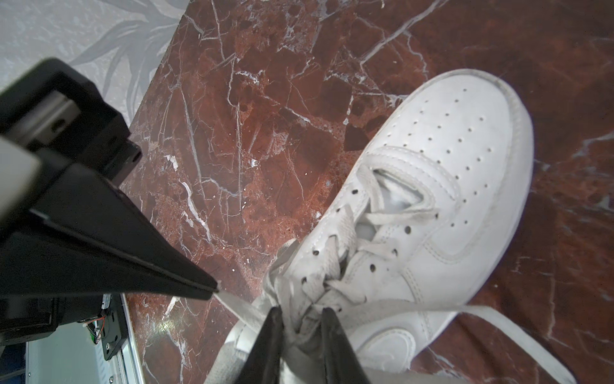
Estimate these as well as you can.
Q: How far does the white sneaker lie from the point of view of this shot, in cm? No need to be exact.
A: 11 cm
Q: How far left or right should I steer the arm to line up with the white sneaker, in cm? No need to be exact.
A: Right 5 cm
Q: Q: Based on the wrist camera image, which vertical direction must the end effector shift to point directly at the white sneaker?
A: Up
